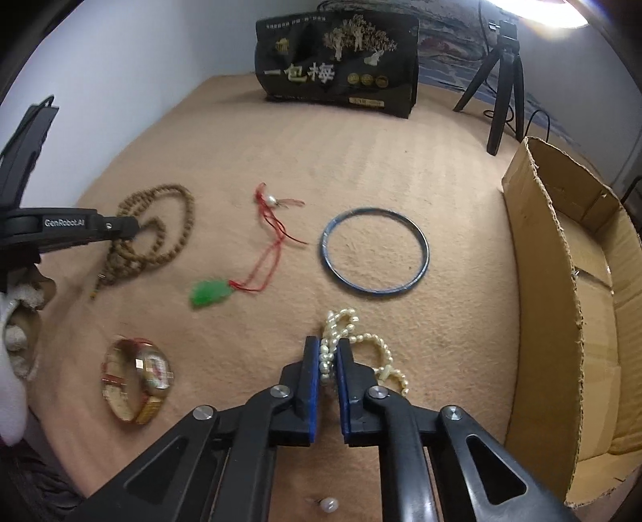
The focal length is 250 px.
how far apart the point at (167, 327) and the point at (217, 195)
(in meters) Just the number. -> 0.122
how far apart the point at (320, 422) and the point at (344, 321)
(in meters) Just the number. -> 0.056
how far apart the point at (254, 104) and the point at (179, 199)
(in meters) Just the number. -> 0.228
Need depth of the point at (179, 199) from the camera. (in meters) Just the number. -> 0.201
Tell me the distance from the viewpoint to the point at (320, 422). (in meters) Just the number. -> 0.110
I'd like the distance from the camera to the point at (485, 362). (in meters) Just the number. -> 0.115
How far is the point at (167, 327) from me, looking through this camera? (in meters) Just the number. -> 0.141
For this image, determine the depth of the point at (254, 104). (in meters) Just the number. -> 0.307
